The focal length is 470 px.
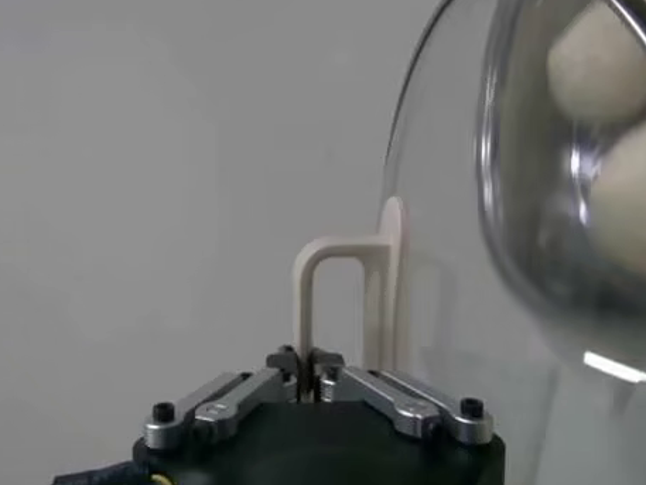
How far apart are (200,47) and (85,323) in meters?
0.379

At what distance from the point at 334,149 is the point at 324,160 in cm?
1.8

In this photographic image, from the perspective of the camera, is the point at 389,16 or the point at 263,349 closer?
the point at 389,16

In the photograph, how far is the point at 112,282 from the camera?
0.577m

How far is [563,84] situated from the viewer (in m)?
0.310

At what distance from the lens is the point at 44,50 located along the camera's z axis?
1.720 feet

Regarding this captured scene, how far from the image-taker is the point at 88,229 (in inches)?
22.24

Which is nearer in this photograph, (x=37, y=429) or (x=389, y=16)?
(x=389, y=16)

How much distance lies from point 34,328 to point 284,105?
1.444ft

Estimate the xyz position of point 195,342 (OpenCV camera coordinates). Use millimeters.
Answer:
(-167, 131, 594)

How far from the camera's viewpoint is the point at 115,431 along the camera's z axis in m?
0.613

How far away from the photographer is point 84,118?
0.542 m

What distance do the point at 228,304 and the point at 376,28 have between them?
373 mm

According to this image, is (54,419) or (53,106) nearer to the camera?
(53,106)

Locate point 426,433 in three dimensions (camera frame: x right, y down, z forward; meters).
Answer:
(0.033, 0.062, 0.154)

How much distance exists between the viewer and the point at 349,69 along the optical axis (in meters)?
0.543

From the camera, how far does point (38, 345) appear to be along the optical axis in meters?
0.588

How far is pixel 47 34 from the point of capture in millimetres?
521

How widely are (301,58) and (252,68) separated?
0.059 meters

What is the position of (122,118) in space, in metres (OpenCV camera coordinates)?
(-0.244, -0.151, 0.544)

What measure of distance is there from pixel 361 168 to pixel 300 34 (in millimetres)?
169
